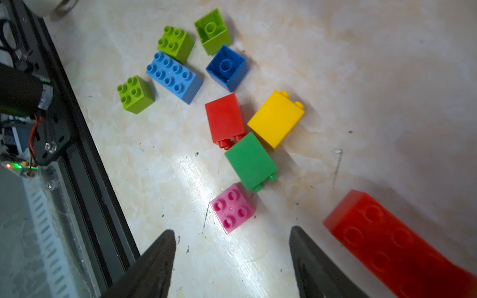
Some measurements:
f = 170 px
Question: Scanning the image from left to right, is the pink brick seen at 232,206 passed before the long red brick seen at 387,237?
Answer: yes

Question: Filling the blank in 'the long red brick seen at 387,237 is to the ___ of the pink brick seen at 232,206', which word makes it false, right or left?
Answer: left

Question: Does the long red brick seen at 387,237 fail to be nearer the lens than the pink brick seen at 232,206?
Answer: no

